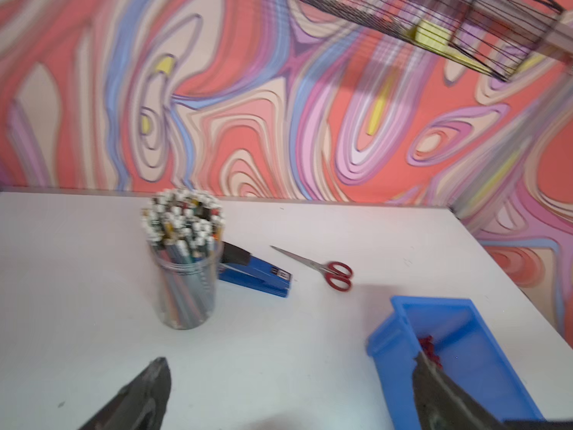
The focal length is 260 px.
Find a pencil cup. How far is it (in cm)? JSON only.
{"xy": [184, 286], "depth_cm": 31.5}
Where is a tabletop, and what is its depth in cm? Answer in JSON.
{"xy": [38, 279], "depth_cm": 37.3}
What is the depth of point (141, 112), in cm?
45.9
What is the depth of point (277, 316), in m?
0.44
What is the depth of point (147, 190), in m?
0.56
